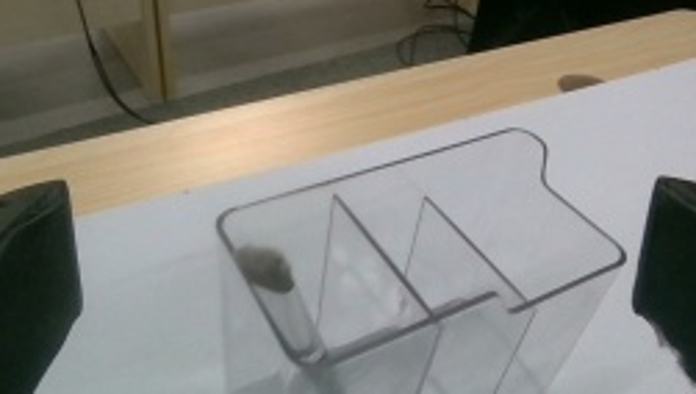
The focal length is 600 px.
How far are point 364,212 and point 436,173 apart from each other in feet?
0.105

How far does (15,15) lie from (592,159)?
1234 millimetres

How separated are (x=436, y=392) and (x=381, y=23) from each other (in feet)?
6.505

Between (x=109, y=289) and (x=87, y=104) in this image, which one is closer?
(x=109, y=289)

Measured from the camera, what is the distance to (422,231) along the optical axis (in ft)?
0.768

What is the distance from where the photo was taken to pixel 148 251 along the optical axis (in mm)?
300

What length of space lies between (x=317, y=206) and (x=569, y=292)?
0.086 metres

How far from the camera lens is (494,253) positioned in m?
0.265

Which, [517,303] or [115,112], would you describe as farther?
[115,112]

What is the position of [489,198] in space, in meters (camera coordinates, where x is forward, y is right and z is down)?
(0.245, 0.056, 0.000)

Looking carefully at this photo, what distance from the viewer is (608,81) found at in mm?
530

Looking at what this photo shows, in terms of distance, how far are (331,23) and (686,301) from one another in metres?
2.041

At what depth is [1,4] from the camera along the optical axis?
1.173m

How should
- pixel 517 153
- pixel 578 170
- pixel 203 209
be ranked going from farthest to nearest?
pixel 578 170
pixel 203 209
pixel 517 153

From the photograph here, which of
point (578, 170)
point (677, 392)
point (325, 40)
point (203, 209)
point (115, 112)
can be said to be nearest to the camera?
point (677, 392)

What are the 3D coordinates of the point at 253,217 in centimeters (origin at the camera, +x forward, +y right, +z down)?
(18.8, -3.0, 0.6)

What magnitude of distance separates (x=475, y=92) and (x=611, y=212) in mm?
166

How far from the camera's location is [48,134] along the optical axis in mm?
1475

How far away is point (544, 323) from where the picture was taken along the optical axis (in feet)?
0.680

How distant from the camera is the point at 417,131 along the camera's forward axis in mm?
447

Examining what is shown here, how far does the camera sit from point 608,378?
279mm

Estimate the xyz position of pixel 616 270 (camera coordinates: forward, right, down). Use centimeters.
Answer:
(21.0, 8.9, 2.4)

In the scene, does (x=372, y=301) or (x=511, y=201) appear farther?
(x=511, y=201)
